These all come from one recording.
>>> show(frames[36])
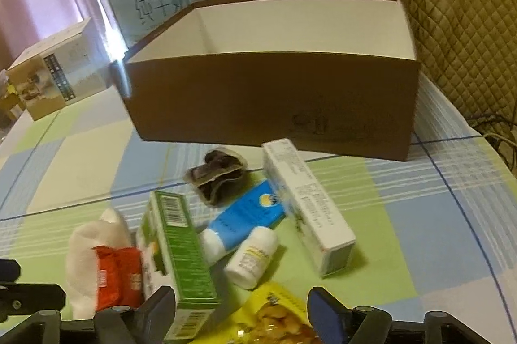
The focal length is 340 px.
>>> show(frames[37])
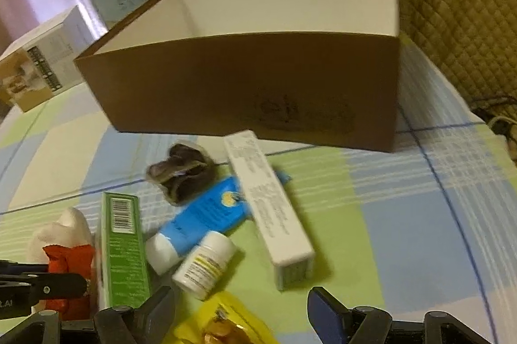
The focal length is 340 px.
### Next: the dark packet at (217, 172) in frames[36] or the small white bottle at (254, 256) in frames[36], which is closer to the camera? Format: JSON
{"result": "small white bottle"}

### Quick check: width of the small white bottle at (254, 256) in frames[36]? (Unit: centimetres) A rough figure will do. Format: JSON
{"result_cm": 3}

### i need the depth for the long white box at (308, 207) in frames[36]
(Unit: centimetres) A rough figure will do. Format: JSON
{"result_cm": 26}

